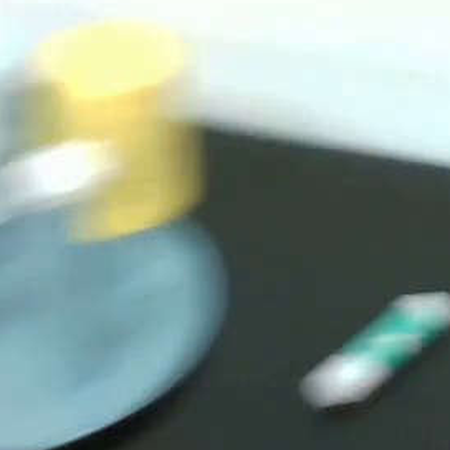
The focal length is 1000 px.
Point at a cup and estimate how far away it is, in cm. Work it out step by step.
Position in the image: (119, 131)
Opposite edges: (103, 21), (133, 234)
Size in the image = √((133 − 103)² + (234 − 21)²) = 215 px
Physical size ≈ 10.3 cm
Depth = focal length × physical size / size in the image = 1000 × 10.3 / 215 = 47.9 cm
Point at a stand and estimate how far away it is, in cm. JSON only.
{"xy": [23, 354], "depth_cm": 50.9}
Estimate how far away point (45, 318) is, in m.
0.526
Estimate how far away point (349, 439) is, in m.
0.503
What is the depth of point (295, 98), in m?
0.649
